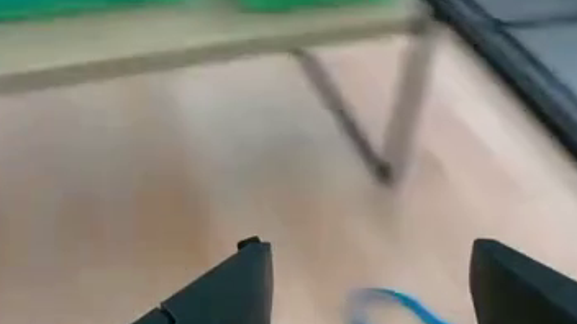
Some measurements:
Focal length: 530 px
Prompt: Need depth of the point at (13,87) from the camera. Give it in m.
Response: 0.253 meters

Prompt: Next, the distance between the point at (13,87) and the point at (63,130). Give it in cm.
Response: 19.1 centimeters

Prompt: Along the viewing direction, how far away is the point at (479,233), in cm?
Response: 36.8 centimeters

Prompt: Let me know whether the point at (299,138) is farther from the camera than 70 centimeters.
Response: No

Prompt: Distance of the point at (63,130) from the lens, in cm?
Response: 43.6 centimeters

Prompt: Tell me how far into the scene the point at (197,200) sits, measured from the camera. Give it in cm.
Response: 38.5 centimeters

